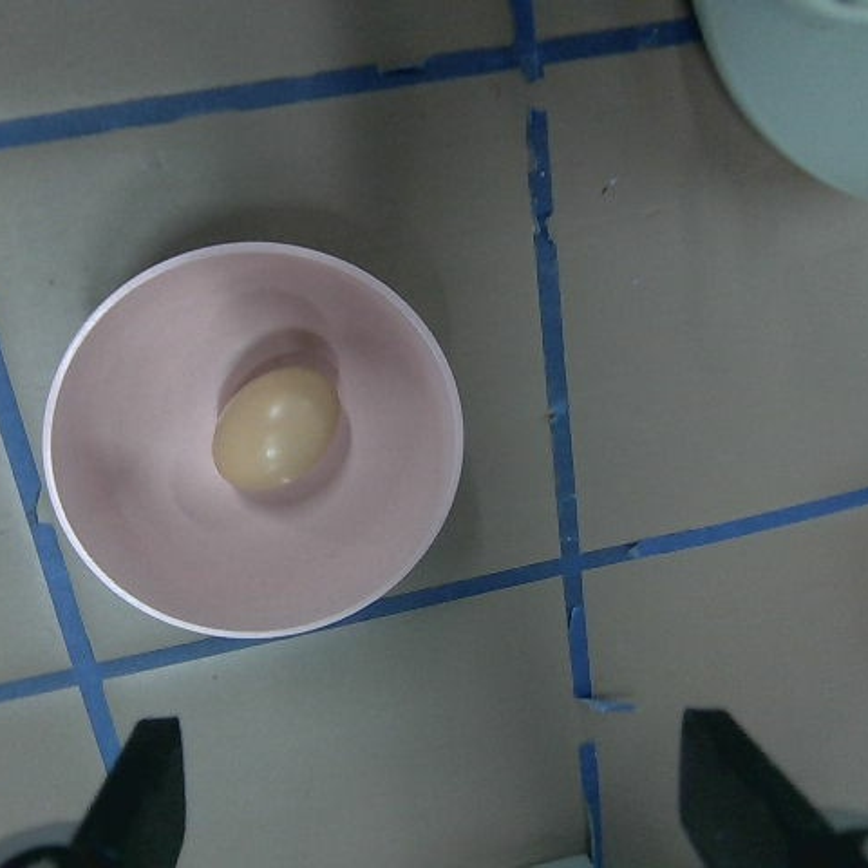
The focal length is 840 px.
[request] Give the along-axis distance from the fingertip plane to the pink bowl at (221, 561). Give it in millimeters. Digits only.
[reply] 192
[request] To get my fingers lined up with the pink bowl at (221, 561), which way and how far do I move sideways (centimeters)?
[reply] 7.3 to the left
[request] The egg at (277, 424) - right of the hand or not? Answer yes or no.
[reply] No
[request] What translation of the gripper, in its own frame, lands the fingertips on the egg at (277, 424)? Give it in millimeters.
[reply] 46 to the left, 43 up, 173 forward
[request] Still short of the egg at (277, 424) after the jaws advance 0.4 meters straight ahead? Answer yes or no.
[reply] No
